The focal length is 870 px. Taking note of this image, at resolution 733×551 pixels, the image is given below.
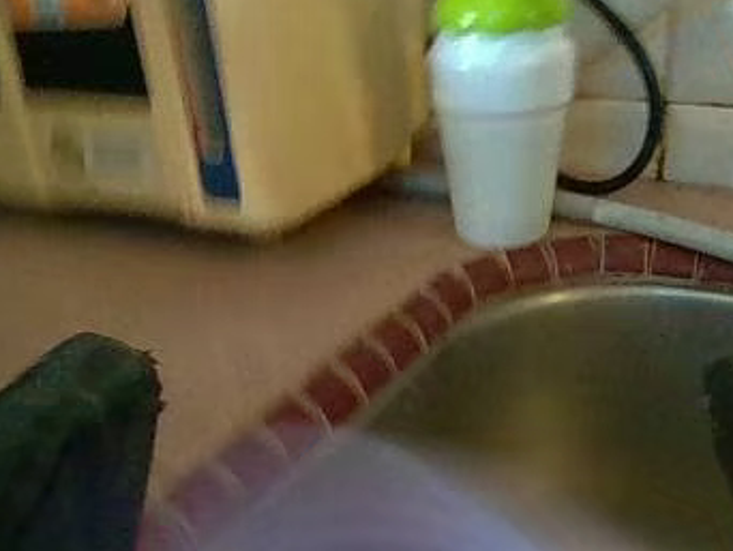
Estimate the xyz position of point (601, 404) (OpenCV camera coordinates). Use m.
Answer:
(0.086, 0.047, 0.314)

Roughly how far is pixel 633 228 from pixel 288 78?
0.455ft

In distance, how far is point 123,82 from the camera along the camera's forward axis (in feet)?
1.035

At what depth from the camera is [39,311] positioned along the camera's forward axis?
0.315 m

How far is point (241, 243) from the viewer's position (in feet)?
1.166

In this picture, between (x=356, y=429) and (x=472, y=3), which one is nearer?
(x=356, y=429)

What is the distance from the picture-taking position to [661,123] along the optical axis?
1.156ft

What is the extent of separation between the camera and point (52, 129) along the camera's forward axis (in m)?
0.345

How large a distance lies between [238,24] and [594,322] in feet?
0.528

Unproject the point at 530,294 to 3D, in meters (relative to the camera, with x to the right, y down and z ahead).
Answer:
(0.059, 0.007, 0.314)

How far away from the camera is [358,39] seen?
333 millimetres

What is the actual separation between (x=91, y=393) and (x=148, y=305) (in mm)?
237

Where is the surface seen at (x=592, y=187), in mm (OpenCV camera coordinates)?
(95, -37, 367)

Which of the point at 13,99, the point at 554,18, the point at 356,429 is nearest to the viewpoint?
the point at 356,429

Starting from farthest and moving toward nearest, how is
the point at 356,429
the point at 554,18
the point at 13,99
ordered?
the point at 13,99
the point at 554,18
the point at 356,429

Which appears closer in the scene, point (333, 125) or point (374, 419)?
point (374, 419)

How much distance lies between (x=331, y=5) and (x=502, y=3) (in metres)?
0.062

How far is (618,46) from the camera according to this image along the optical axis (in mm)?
369

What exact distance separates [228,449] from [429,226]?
0.156 meters

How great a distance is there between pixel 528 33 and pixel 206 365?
155 mm

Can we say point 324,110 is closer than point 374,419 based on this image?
No

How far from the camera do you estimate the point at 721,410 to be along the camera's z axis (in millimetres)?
97

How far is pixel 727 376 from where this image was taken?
0.096 meters
